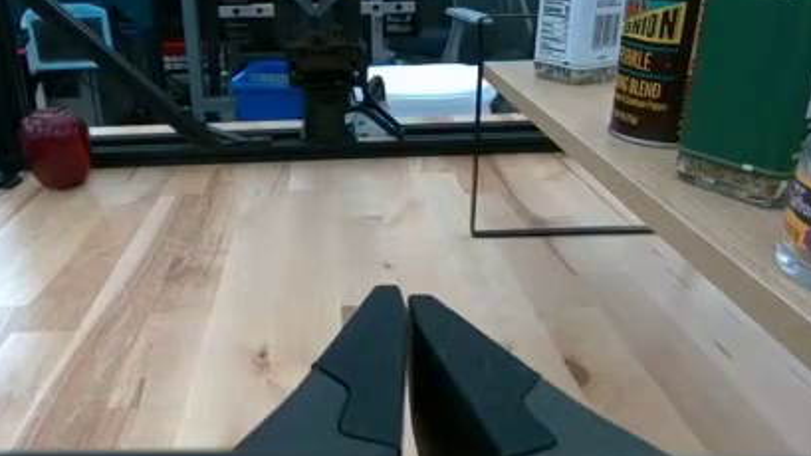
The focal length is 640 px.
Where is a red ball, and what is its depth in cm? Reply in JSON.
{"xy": [54, 133], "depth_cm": 66.2}
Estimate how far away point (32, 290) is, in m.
0.483
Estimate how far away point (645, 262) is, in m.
0.500
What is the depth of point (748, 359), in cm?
38.2
